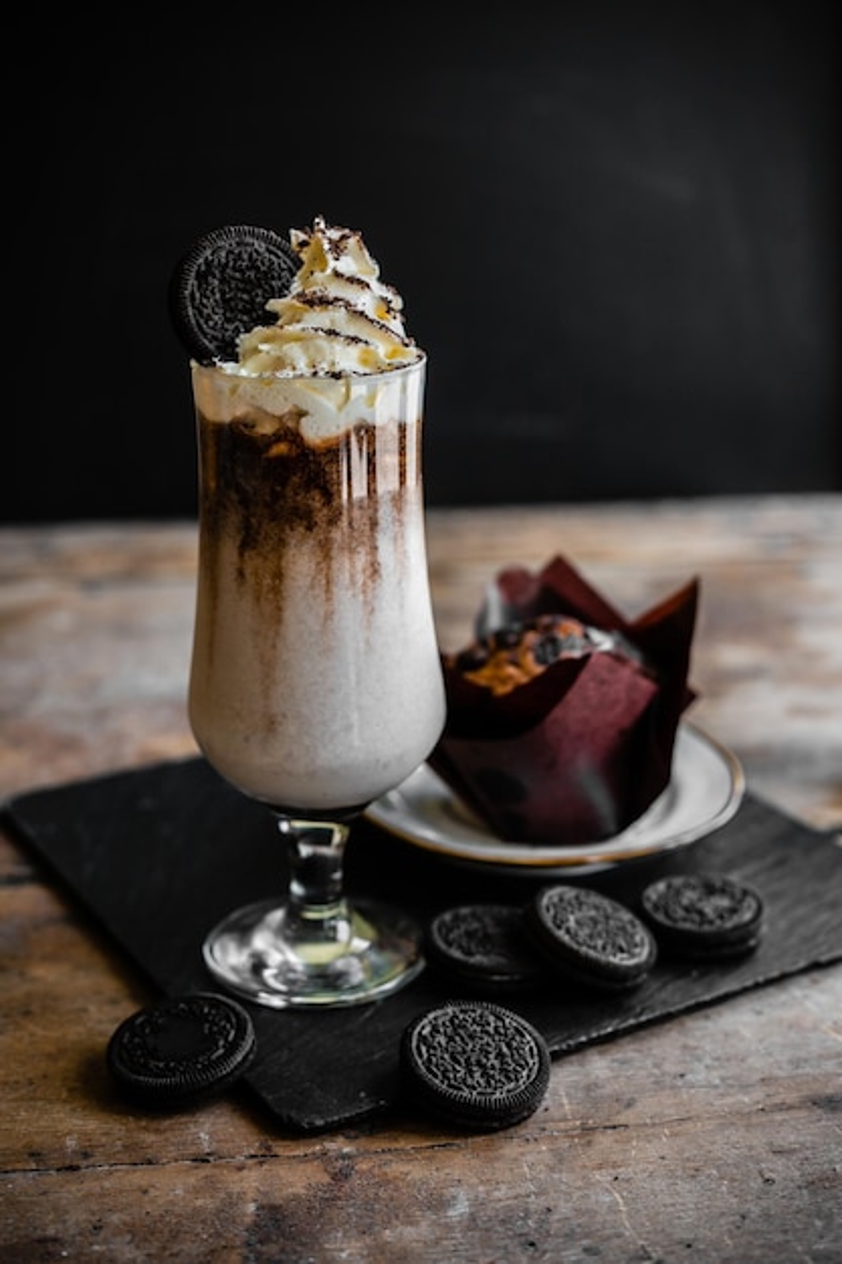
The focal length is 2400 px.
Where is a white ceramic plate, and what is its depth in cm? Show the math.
Location: (645, 836)
Edge pixels: (378, 824), (742, 796)
Apparent size = √((742 - 378)² + (824 - 796)²) = 365 px
True size ≈ 13.2 cm
Distance from the camera = focal length × true size / apparent size = 2400 × 13.2 / 365 = 86.8 cm
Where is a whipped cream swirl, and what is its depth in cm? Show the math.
Location: (330, 313)
Edge pixels: (247, 374), (378, 271)
Apparent size = √((378 - 247)² + (374 - 271)²) = 167 px
True size ≈ 5.2 cm
Distance from the camera = focal length × true size / apparent size = 2400 × 5.2 / 167 = 74.7 cm
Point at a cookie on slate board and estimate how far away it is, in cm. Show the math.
Location: (180, 1050)
Edge pixels: (112, 1075), (253, 1026)
Apparent size = √((253 - 112)² + (1075 - 1026)²) = 149 px
True size ≈ 4.5 cm
Distance from the camera = focal length × true size / apparent size = 2400 × 4.5 / 149 = 72.5 cm
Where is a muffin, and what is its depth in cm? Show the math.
Location: (564, 707)
Edge pixels: (503, 838), (610, 604)
Apparent size = √((610 - 503)² + (838 - 604)²) = 257 px
True size ≈ 9.2 cm
Distance from the camera = focal length × true size / apparent size = 2400 × 9.2 / 257 = 85.9 cm
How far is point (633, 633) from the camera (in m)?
0.919
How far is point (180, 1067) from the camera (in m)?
0.711
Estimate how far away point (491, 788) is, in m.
0.858
